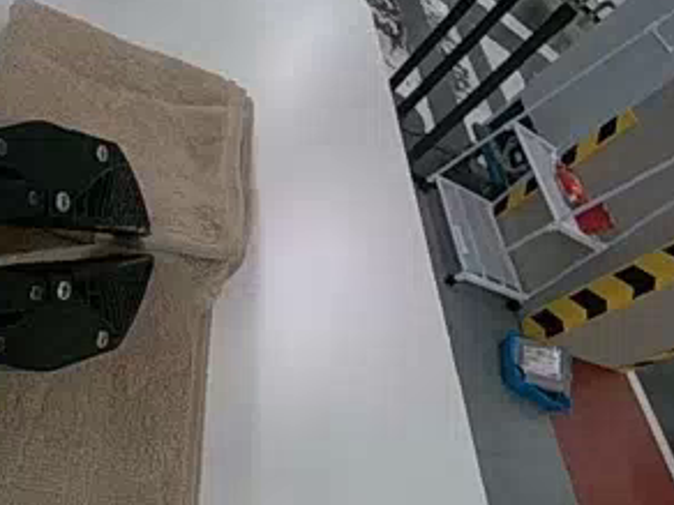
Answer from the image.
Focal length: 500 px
- Report the depth value at the towel at (178, 160). Report lengths in inches. Reply in plain English.
- Looks like 13.3 inches.
